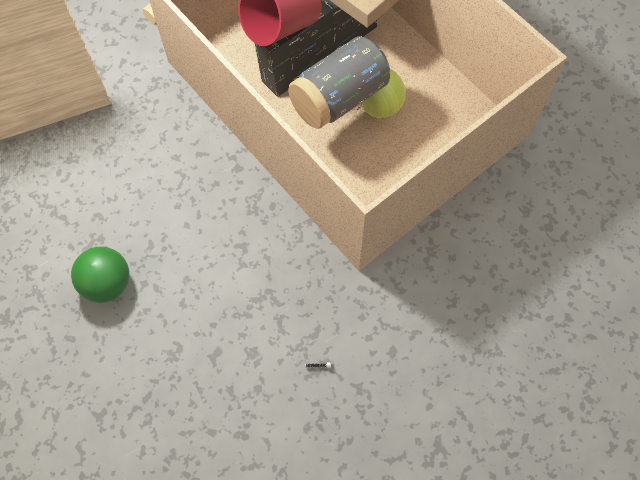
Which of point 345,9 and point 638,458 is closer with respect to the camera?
point 638,458

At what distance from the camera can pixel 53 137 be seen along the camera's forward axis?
1.049 metres

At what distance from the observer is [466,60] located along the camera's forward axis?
105.0 centimetres

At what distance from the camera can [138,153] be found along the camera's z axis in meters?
1.039

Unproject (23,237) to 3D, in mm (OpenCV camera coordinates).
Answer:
(-371, -3, 995)

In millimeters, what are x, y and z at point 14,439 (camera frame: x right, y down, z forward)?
(-346, 226, 900)

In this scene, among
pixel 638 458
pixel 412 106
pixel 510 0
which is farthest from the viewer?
pixel 510 0

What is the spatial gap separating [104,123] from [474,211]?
499 mm

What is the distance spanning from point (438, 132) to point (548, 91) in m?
0.157

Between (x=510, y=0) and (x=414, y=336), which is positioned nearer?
(x=414, y=336)

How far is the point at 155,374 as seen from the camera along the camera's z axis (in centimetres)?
92.7

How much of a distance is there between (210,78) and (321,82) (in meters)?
0.148

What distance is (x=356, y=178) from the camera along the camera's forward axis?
1020 mm

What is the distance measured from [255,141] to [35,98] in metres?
0.283

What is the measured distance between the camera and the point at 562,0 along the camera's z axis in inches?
44.42

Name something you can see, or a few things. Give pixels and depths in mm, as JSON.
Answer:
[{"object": "ball", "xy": [100, 274], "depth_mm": 908}]

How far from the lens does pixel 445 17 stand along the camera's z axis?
3.366 ft

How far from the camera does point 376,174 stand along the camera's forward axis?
102.2 centimetres
